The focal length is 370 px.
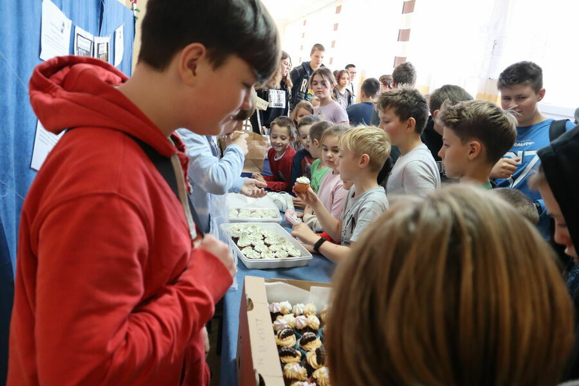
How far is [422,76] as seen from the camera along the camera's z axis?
4.66 metres

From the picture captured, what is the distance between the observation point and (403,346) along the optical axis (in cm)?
45

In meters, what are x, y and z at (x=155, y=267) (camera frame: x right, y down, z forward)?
(-0.24, 0.14, 0.68)

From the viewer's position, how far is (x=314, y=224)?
2.52 m

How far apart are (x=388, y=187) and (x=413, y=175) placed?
0.20 m

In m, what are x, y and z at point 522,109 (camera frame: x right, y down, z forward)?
(1.44, -0.52, 2.31)

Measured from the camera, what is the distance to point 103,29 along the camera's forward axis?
228 cm

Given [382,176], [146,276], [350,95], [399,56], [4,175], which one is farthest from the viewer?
[350,95]

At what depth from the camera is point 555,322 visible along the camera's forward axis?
473 mm

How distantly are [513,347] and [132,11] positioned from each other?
161 inches

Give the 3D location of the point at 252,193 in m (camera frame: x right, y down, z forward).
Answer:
(-0.23, 0.01, 2.33)

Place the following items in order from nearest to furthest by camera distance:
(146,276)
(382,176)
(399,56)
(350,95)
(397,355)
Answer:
(397,355), (146,276), (382,176), (399,56), (350,95)

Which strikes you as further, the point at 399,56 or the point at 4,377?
the point at 399,56

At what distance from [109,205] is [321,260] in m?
1.59

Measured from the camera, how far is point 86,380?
1.85 ft

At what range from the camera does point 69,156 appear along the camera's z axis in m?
0.60

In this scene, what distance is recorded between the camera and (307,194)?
6.84 feet

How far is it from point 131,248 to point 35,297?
0.69 feet

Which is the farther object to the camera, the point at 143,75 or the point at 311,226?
the point at 311,226

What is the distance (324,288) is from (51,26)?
149 centimetres

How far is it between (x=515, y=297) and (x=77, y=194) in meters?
0.61

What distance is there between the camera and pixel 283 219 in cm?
271
